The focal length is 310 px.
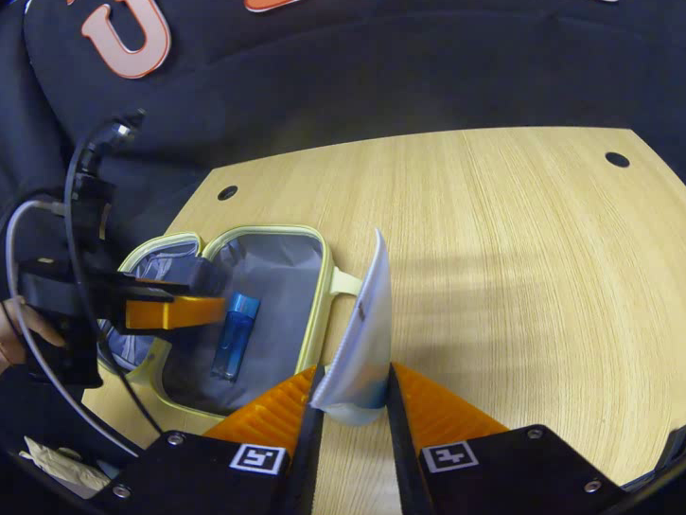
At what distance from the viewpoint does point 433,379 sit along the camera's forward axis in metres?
0.309

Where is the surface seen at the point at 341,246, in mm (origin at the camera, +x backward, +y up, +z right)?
(-477, 19, -3)

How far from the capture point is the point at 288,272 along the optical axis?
45.1 centimetres

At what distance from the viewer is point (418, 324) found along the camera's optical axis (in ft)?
1.175

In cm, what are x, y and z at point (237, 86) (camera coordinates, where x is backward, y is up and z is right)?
(-50.1, 38.9, -21.8)

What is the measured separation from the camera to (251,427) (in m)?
0.085

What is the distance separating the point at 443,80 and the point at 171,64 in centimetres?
55.1

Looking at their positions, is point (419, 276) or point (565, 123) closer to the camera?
point (419, 276)

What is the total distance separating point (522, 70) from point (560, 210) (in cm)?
30.7

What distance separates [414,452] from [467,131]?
2.215ft

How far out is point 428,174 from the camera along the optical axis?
20.70 inches

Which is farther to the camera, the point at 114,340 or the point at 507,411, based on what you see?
the point at 114,340

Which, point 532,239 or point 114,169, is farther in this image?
point 114,169

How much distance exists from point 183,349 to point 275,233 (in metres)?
0.237

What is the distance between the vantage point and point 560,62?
33.5 cm

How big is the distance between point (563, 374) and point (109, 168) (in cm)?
112.0

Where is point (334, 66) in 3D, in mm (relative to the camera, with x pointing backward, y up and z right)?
(-453, 392, -18)

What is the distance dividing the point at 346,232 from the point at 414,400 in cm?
40.6

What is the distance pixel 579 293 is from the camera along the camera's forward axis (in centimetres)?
30.1

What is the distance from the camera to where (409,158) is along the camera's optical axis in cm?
57.2

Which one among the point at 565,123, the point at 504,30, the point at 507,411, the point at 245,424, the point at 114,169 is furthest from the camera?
the point at 114,169

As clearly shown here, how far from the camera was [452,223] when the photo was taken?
1.445 ft

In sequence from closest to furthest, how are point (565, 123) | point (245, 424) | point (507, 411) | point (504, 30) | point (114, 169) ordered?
point (245, 424), point (507, 411), point (504, 30), point (565, 123), point (114, 169)
